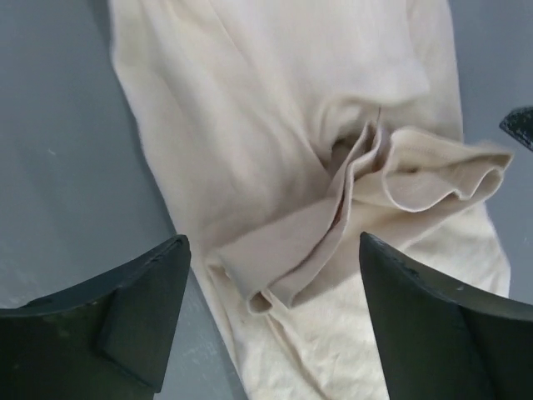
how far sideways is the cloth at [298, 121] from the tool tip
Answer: 0.015 m right
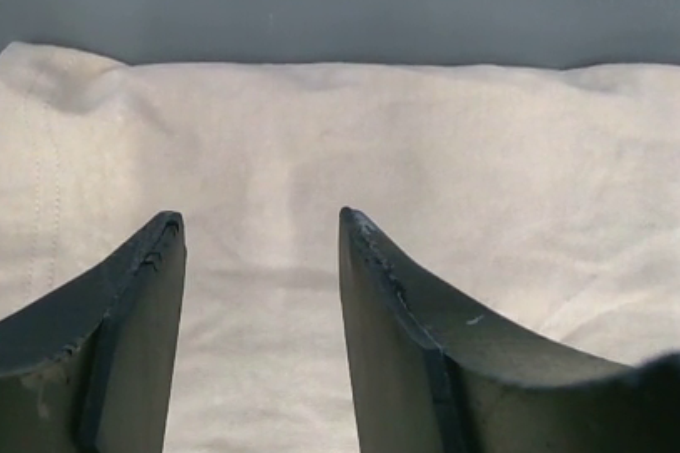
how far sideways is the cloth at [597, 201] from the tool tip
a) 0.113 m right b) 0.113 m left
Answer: a
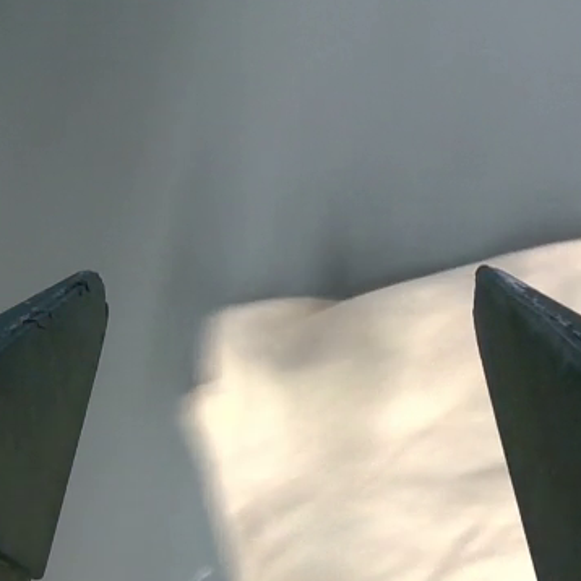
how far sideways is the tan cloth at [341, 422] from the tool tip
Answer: 0.020 m right
